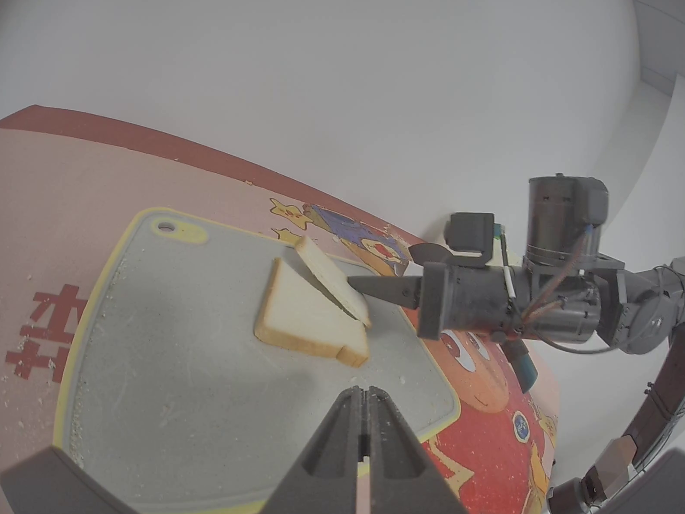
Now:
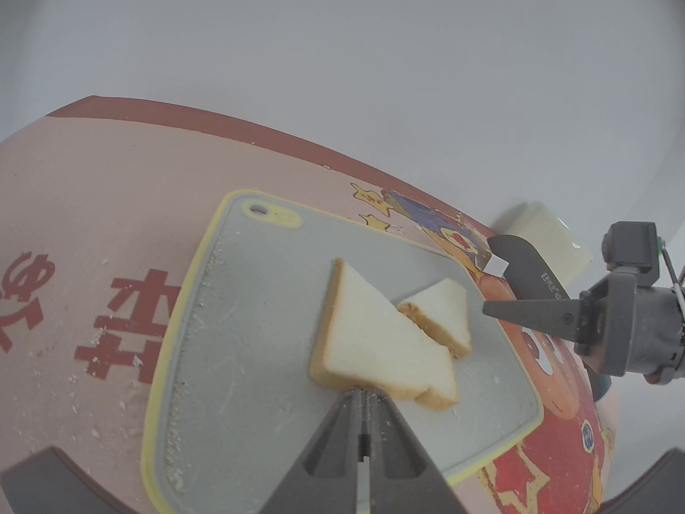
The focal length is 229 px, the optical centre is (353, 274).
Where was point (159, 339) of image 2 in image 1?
moved
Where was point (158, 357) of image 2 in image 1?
moved
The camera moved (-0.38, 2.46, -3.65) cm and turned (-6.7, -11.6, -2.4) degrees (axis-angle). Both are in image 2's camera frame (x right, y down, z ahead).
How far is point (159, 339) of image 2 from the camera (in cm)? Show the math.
Same point in image 1: it moved, so can't triangulate
Depth ≈ 7.1 cm
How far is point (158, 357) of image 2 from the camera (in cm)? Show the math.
Same point in image 1: it moved, so can't triangulate
Depth ≈ 6.7 cm
